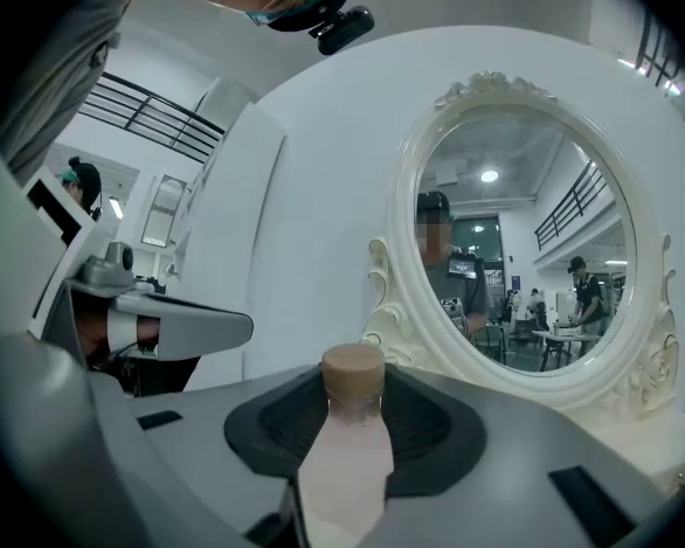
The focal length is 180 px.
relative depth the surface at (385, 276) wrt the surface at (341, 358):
20.9 cm
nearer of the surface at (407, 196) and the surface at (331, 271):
the surface at (407, 196)
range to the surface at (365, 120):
45.8 cm
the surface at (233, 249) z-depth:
60.5 cm
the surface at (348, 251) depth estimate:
40.4 cm
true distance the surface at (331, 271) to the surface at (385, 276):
16.0 cm
